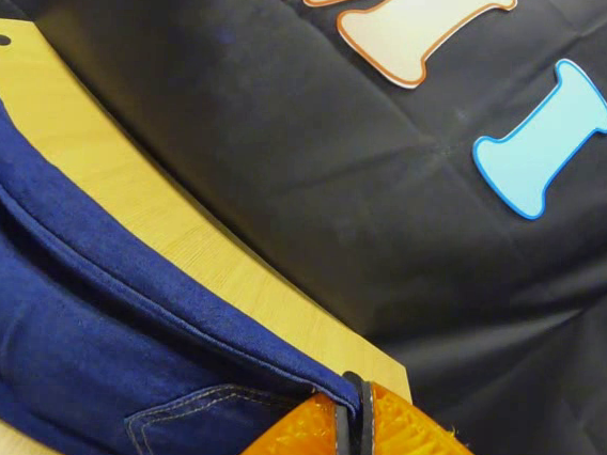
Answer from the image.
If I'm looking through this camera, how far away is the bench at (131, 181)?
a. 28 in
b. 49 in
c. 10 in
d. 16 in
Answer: d
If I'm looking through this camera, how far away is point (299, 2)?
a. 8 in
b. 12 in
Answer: b
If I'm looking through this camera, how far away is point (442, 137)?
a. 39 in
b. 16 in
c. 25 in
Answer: b
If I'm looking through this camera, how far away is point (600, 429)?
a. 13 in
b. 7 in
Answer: a
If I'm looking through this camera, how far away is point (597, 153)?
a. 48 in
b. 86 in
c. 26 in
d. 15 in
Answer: d
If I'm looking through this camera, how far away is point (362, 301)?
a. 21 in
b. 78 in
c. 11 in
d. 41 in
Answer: a
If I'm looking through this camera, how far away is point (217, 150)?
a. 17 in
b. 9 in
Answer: a
